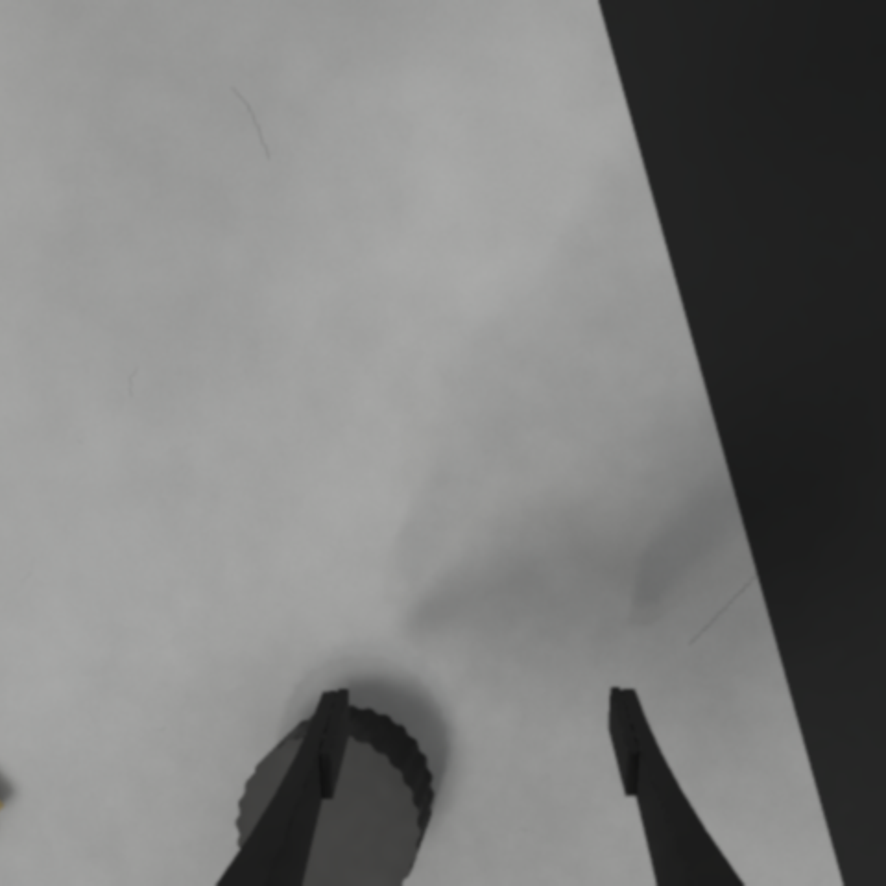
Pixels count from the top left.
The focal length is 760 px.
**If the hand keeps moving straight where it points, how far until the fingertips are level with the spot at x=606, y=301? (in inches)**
Roughly 2.2 in.

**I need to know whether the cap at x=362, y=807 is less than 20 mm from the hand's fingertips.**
No

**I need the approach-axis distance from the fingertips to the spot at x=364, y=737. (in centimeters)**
Something like 1.2 cm.

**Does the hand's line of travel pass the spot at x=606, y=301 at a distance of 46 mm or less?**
No

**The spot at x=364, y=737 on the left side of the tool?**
Yes

